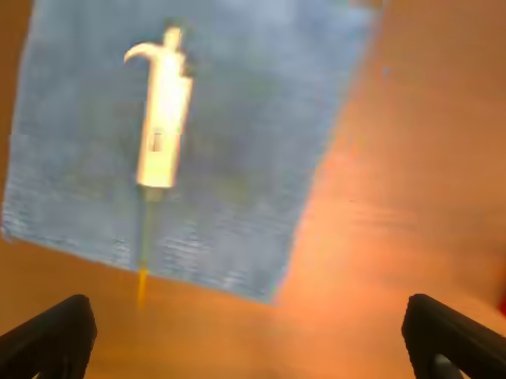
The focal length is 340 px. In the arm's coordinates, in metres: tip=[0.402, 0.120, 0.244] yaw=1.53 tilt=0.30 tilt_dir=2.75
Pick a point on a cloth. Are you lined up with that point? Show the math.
Cloth: pixel (258, 137)
Going straight down, the gripper lands at: (230, 183)
Gap right in the picture ≈ 0.027 m
Gap up in the picture ≈ 0.043 m
Picture right, in the arm's axes = (cos(yaw), sin(yaw)) = (cos(1.53), sin(1.53)) = (0.041, 0.999)
Picture up, in the arm's axes = (-sin(yaw), cos(yaw)) = (-0.999, 0.041)
Move = gap right × picture right + gap up × picture up = 0.027 × (0.041, 0.999) + 0.043 × (-0.999, 0.041) = (-0.042, 0.029) m
Goal = tip + move = (0.402, 0.120) + (-0.042, 0.029) = (0.360, 0.149) m
Length of the move = √((-0.042)² + 0.029²) = 0.051 m
Lined up (within 0.02 m)? 0.051 ≥ 0.02, so no
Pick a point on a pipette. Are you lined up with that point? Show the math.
Pipette: pixel (161, 125)
Going straight down, the gripper lands at: (230, 183)
Gap right in the picture ≈ -0.059 m
Gap up in the picture ≈ 0.054 m
Picture right, in the arm's axes = (cos(yaw), sin(yaw)) = (cos(1.53), sin(1.53)) = (0.041, 0.999)
Picture up, in the arm's axes = (-sin(yaw), cos(yaw)) = (-0.999, 0.041)
Move = gap right × picture right + gap up × picture up = -0.059 × (0.041, 0.999) + 0.054 × (-0.999, 0.041) = (-0.056, -0.057) m
Goal = tip + move = (0.402, 0.120) + (-0.056, -0.057) = (0.346, 0.063) m
Length of the move = √((-0.056)² + (-0.057)²) = 0.080 m
Lined up (within 0.02 m)? 0.080 ≥ 0.02, so no
